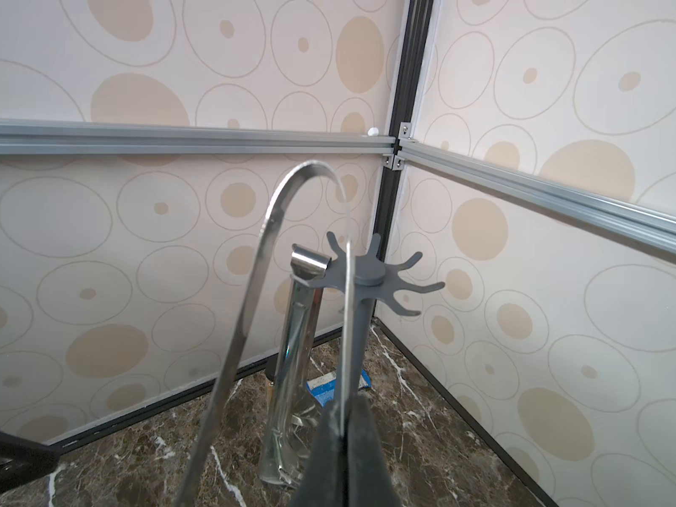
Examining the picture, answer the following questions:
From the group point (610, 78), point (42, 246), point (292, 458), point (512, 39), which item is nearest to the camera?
point (292, 458)

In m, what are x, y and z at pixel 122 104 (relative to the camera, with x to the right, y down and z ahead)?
(-0.265, -0.172, 0.356)

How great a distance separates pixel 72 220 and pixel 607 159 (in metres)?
0.68

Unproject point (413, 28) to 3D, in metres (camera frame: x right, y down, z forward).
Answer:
(0.136, -0.375, 0.502)

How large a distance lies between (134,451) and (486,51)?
79.6cm

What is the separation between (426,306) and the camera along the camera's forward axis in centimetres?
63.3

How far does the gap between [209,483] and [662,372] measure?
24.24 inches

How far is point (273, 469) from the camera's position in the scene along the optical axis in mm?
254

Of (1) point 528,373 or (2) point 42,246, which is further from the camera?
(1) point 528,373

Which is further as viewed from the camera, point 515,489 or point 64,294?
point 515,489

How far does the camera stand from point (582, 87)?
34.5cm

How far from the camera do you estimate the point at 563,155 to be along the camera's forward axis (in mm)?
373

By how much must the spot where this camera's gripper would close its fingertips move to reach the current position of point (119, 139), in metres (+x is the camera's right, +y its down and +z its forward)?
(-0.269, -0.179, 0.256)

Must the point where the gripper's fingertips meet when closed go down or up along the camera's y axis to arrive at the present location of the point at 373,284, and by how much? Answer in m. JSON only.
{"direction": "up", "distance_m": 0.032}

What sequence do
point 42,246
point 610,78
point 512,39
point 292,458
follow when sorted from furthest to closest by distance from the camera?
point 512,39
point 42,246
point 610,78
point 292,458

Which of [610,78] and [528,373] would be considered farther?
[528,373]

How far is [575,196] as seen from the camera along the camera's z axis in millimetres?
345

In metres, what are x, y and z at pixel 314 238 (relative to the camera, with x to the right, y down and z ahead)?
(-0.050, -0.030, 0.612)

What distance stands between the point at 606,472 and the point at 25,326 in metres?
0.84

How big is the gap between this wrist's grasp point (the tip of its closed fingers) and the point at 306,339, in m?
0.13

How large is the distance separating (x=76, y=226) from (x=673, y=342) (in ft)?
2.47

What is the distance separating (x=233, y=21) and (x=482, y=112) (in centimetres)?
38.9

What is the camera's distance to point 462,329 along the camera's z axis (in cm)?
56.4

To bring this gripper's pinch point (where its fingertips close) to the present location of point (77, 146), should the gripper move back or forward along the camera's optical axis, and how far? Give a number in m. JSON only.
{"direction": "forward", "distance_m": 0.234}

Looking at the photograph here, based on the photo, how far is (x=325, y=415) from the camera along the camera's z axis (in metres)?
0.08

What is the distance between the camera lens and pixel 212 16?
36.5 centimetres

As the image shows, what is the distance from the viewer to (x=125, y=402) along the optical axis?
53.8cm
